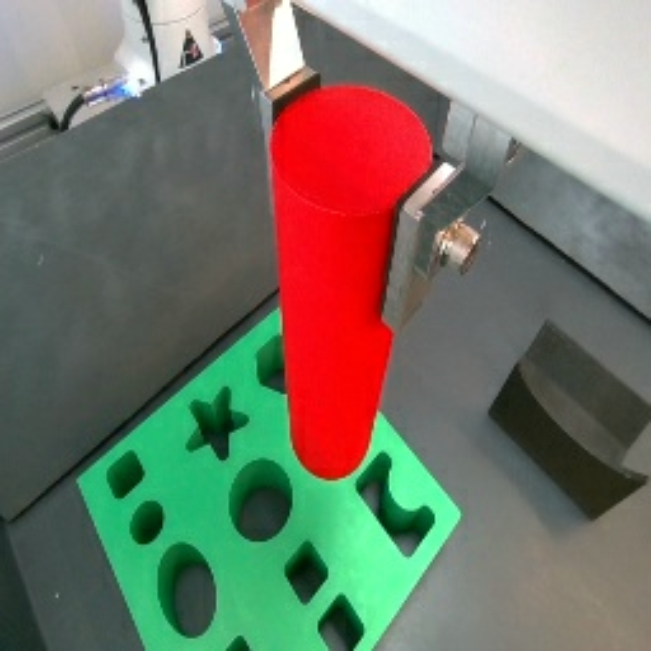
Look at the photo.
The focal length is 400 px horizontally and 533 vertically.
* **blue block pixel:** No blue block in view
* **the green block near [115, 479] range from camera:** 34 centimeters
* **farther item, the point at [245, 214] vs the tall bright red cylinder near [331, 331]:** The point at [245, 214]
